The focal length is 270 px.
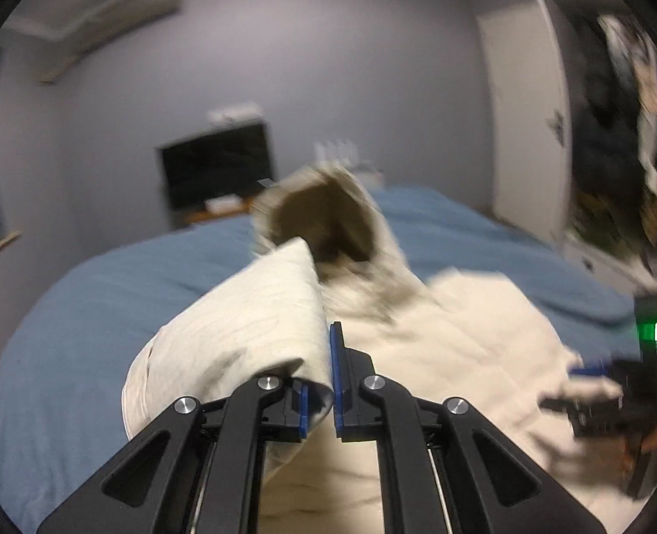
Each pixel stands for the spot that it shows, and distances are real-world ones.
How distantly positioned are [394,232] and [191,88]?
67.49 inches

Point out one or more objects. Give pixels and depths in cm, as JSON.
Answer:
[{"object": "dark screen", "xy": [217, 171], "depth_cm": 150.4}]

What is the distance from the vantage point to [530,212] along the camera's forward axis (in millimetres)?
1802

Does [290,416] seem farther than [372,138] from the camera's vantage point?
No

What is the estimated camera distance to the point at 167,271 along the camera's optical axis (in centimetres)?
61.6

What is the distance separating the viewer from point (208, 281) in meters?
0.550

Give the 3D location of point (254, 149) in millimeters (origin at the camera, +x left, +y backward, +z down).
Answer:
(464, -1518, -738)

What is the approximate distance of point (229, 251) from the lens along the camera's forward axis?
0.677 meters

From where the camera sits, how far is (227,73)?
136.1 centimetres

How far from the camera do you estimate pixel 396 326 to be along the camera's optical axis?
36.8cm

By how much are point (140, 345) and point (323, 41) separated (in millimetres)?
2047

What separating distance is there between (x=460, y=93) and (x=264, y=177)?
1807 mm

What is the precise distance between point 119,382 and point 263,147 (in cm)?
155.1

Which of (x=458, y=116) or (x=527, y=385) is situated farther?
(x=458, y=116)

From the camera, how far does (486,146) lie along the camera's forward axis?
198.9 centimetres

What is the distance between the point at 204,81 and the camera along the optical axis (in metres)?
1.341

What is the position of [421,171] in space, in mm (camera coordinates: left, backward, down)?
(-745, -1934, -759)

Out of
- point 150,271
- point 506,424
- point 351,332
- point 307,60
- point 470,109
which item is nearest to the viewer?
point 506,424
